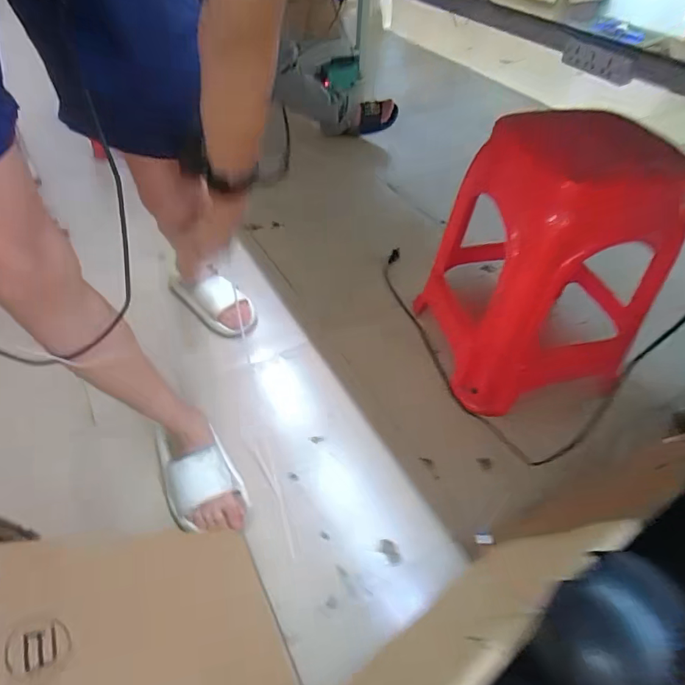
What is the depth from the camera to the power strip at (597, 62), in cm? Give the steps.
Opposite edges: (563, 49), (633, 75)
Actual size across the line of sight ≈ 16.4 cm
Size in the image = sqrt((633 - 563)^2 + (75 - 49)^2) = 75 px
Focal length ≈ 470 px
Distance from the camera = focal length * actual size / size in the image = 470 * 16.4 / 75 = 102.8 cm
